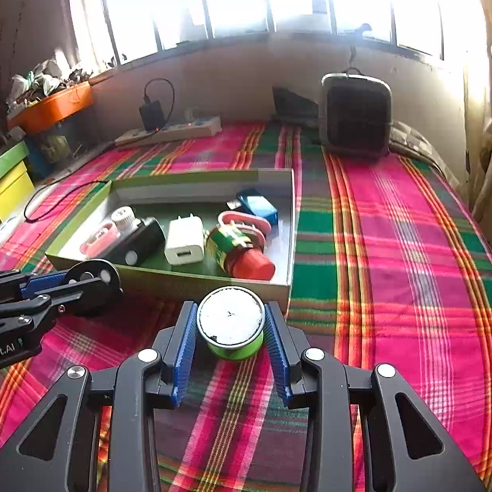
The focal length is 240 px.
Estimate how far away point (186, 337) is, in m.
0.090
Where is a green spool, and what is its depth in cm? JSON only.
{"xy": [231, 326], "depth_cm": 11.0}
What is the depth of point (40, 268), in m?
0.249
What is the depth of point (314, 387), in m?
0.065
